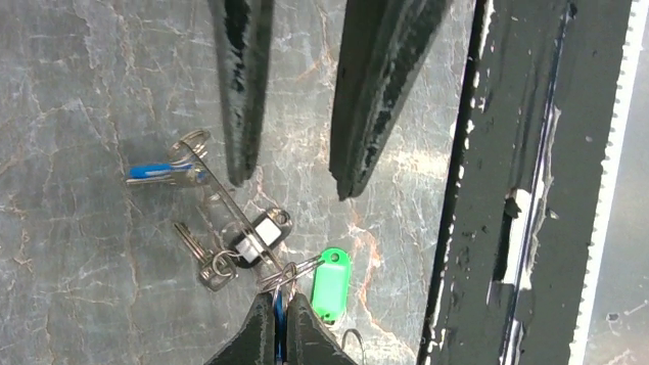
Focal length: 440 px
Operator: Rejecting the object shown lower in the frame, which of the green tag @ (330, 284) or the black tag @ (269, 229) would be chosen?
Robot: the black tag
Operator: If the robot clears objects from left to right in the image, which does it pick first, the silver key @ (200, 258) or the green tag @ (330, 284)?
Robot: the silver key
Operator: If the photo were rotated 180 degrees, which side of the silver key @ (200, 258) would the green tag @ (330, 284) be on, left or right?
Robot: left
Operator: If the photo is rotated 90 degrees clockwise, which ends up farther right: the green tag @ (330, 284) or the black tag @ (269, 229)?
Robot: the black tag
